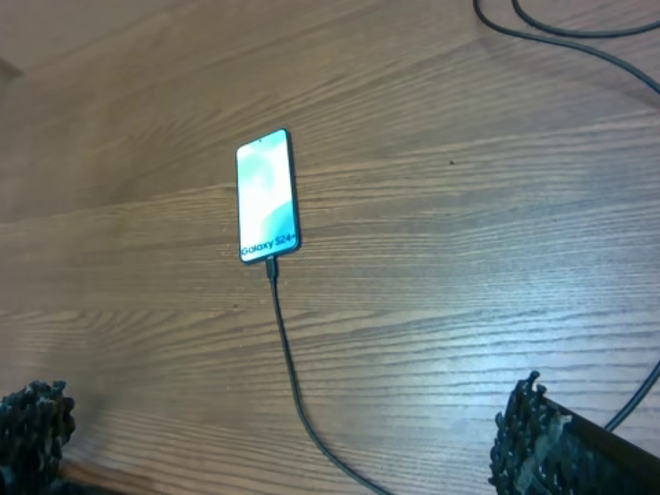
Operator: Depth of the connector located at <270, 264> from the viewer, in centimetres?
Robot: 48.8 cm.
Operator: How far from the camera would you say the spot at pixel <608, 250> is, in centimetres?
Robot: 36.5 cm.
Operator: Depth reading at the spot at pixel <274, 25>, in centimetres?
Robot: 61.6 cm.
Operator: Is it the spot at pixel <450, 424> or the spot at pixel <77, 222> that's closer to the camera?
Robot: The spot at pixel <450, 424>.
